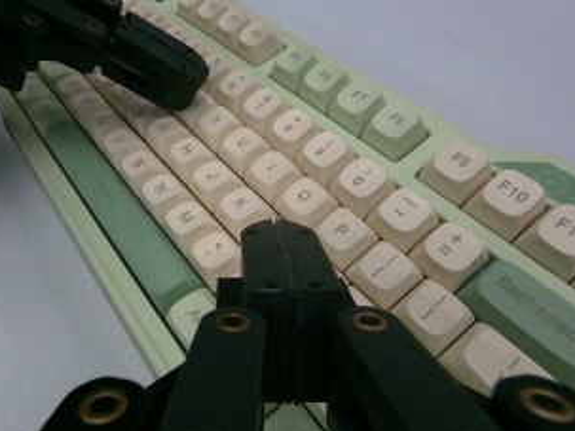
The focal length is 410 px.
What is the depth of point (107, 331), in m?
0.17
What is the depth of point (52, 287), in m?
0.18
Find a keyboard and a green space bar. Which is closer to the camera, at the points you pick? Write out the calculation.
Keyboard: at (481, 242), depth ≈ 12.5 cm
Green space bar: at (162, 270), depth ≈ 14.6 cm
Compare the depths: 12.5 < 14.6
Answer: keyboard
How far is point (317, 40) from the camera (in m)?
0.25
